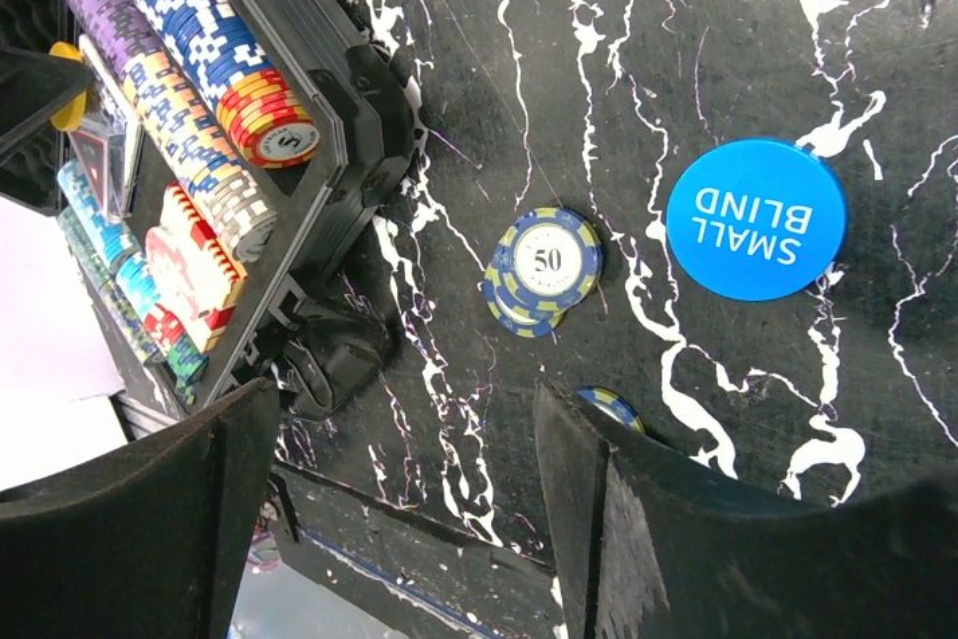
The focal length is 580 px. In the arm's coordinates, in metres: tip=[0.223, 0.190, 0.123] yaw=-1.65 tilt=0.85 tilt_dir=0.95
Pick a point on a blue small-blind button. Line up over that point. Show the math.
Blue small-blind button: at (757, 202)
Going straight down, the gripper lands at: (598, 279)
Error right in the picture ≈ 0.045 m
Error up in the picture ≈ 0.038 m
Picture right, in the arm's axes = (cos(yaw), sin(yaw)) = (cos(-1.65), sin(-1.65)) = (-0.079, -0.997)
Picture up, in the arm's axes = (-sin(yaw), cos(yaw)) = (0.997, -0.079)
Move = error right × picture right + error up × picture up = 0.045 × (-0.079, -0.997) + 0.038 × (0.997, -0.079) = (0.034, -0.048) m
New position = tip + move = (0.223, 0.190) + (0.034, -0.048) = (0.257, 0.142) m
Length of the move = √(0.034² + (-0.048)²) = 0.059 m
Lined up already (within 0.02 m)? 0.059 ≥ 0.02, so no
